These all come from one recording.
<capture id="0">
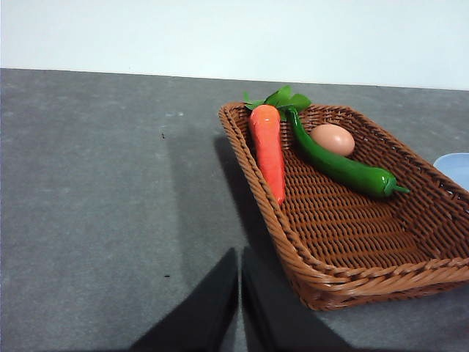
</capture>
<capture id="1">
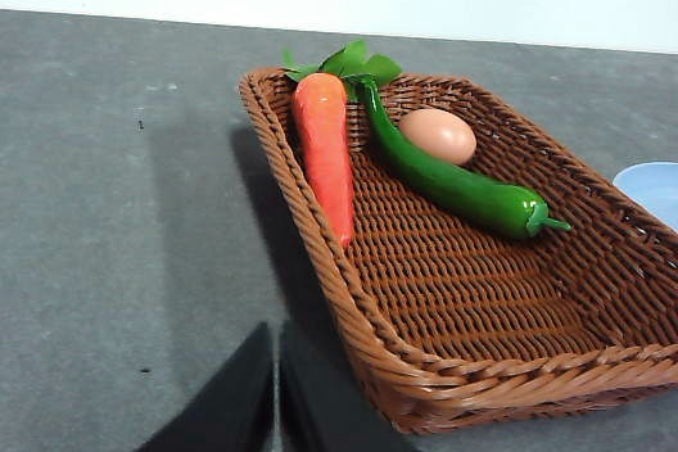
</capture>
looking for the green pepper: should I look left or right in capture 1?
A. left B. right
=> B. right
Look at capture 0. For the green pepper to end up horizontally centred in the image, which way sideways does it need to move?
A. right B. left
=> B. left
